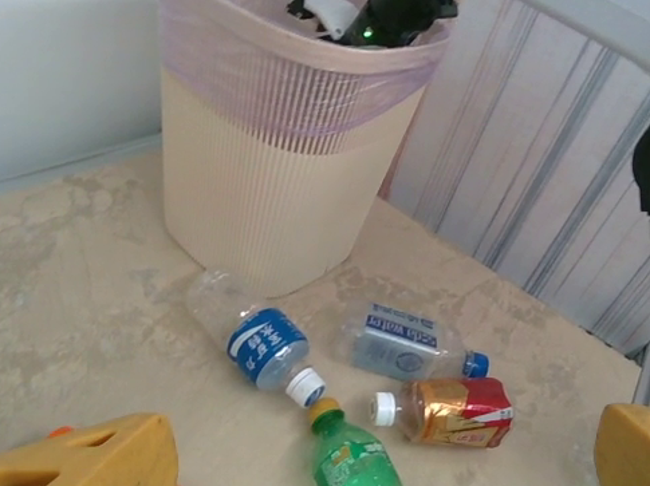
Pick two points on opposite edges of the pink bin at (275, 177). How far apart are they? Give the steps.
Physical size ≈ 24.9 cm
Edge pixels: (161, 69), (385, 173)
Size in the image = sqrt((385 - 161)^2 + (173 - 69)^2) = 247 px
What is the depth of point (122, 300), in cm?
52.6
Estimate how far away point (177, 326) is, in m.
0.523
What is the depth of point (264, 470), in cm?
43.6
